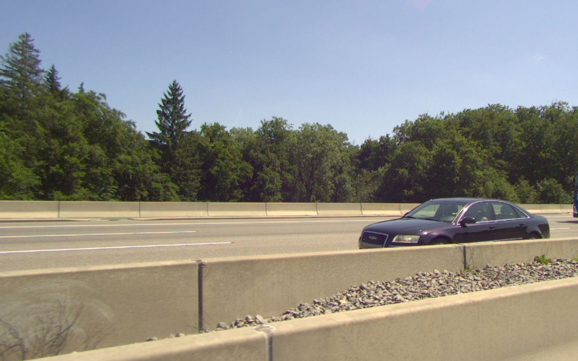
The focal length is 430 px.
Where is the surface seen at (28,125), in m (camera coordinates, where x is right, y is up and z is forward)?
(-32.30, 6.49, 55.55)

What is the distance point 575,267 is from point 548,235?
131 centimetres

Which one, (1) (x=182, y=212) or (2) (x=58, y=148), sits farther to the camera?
(2) (x=58, y=148)

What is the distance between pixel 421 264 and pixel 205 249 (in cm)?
648

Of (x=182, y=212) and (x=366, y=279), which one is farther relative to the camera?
(x=182, y=212)

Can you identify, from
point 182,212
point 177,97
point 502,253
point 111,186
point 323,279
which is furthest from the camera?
point 177,97

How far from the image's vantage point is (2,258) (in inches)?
346

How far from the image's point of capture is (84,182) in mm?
57488

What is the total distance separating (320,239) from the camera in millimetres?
12859

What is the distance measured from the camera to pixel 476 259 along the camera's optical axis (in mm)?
5575

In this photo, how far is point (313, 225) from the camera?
58.5 feet

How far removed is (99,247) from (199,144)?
6524cm

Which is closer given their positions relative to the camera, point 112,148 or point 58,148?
point 58,148

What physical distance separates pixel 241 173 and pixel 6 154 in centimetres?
4089

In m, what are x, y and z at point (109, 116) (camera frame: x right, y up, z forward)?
(-21.92, 7.51, 54.04)

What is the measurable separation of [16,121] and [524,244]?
58.5 meters

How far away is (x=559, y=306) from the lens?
313 cm

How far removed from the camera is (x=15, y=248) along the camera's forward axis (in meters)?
10.1

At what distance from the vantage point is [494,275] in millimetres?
4970

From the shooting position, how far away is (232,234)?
13.8m

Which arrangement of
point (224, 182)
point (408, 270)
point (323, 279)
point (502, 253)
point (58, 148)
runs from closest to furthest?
point (323, 279) < point (408, 270) < point (502, 253) < point (58, 148) < point (224, 182)

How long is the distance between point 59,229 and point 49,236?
2276 mm

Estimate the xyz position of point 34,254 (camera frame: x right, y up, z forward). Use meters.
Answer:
(-5.37, -1.51, 9.33)
